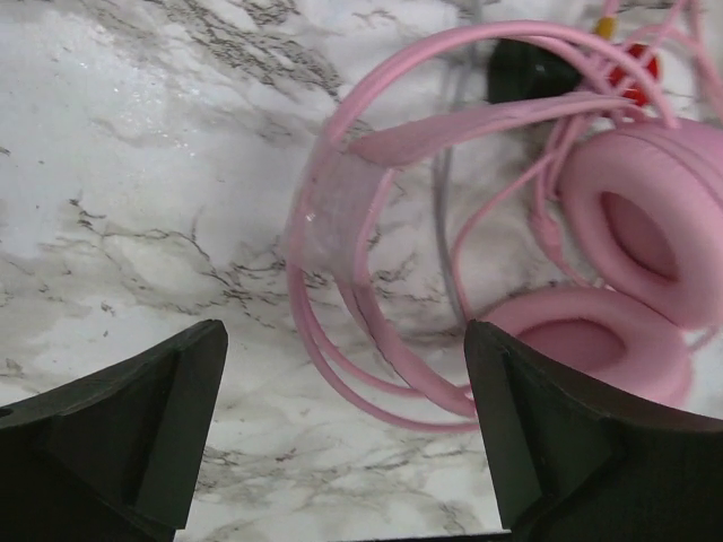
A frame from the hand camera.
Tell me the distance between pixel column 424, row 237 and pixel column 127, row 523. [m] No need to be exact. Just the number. 0.19
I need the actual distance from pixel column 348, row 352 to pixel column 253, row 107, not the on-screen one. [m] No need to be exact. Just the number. 0.14
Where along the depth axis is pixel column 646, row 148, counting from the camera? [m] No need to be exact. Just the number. 0.18
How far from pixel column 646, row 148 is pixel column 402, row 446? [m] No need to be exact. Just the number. 0.22
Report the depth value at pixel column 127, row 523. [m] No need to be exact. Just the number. 0.09
